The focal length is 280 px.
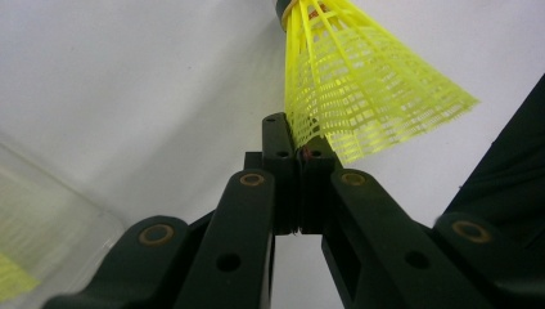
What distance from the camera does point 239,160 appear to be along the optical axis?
5.28 inches

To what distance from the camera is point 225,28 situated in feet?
0.414

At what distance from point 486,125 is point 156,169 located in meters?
0.197

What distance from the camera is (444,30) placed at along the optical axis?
0.524ft

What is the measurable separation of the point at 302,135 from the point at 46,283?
0.405 ft

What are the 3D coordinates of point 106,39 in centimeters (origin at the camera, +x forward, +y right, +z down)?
(11.3, -6.8, -4.7)

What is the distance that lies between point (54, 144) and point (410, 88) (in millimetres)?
135

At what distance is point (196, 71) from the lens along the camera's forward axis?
0.125 m

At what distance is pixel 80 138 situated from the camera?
11.4cm

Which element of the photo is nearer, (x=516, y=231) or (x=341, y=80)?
(x=341, y=80)

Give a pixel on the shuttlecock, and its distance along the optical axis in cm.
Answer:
[360,90], 8.9 cm

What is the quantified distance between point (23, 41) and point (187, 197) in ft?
0.284

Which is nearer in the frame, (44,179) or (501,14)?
(44,179)

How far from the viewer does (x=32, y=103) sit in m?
0.108

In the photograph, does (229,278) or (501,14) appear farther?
(501,14)

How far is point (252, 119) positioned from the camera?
5.28 inches

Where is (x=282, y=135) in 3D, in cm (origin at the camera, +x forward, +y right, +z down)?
(10.1, 0.3, -0.7)

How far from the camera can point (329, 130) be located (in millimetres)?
93
